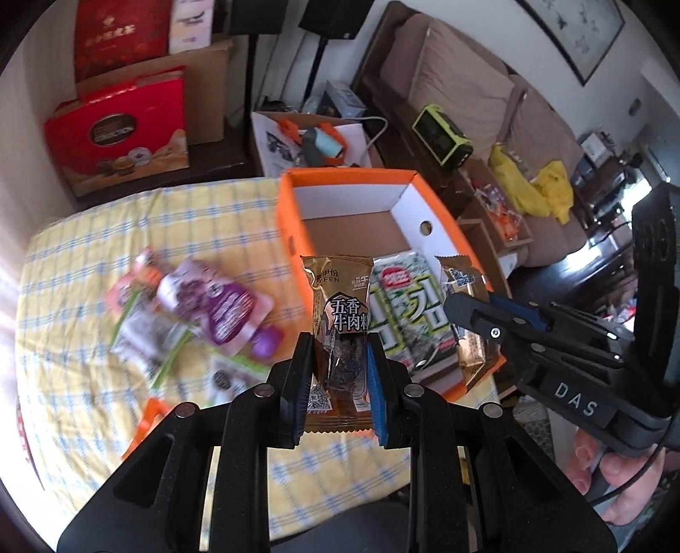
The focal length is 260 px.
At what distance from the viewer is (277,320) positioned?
0.803 feet

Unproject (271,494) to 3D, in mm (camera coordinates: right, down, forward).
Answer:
(-57, 190, 163)

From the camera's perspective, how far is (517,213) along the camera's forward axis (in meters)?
0.727

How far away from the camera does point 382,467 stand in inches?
7.86

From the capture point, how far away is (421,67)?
627 mm

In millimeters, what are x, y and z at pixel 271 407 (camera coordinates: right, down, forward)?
(-21, 42, 73)

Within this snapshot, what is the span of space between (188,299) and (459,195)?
1.698 ft

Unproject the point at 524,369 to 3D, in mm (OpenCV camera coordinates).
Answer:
(72, 37, 78)

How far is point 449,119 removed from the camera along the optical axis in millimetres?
490

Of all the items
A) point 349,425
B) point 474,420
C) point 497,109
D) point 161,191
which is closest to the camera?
point 474,420

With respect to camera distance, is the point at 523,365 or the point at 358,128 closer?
the point at 523,365

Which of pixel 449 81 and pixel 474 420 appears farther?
pixel 449 81

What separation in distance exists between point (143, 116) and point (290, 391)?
1.826 feet

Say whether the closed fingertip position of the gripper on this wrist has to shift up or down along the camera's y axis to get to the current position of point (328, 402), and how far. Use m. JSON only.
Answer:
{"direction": "down", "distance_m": 0.022}

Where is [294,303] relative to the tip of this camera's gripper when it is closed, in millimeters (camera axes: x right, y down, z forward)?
(-43, -6, 127)

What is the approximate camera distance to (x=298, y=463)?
185 millimetres

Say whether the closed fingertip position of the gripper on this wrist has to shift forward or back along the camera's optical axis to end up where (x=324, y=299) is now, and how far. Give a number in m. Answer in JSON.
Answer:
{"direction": "back", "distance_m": 0.019}

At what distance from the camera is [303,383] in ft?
0.286

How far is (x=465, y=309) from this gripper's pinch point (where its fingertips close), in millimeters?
74

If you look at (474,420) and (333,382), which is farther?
(333,382)

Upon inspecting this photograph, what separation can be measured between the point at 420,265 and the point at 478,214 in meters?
0.470

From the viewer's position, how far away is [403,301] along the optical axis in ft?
0.919

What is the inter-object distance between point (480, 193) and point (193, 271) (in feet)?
2.731

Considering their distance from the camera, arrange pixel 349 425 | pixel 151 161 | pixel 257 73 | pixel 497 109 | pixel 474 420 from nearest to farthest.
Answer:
pixel 474 420
pixel 349 425
pixel 151 161
pixel 257 73
pixel 497 109

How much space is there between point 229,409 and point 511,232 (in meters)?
0.865

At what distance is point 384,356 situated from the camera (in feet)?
0.324

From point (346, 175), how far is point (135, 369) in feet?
0.942
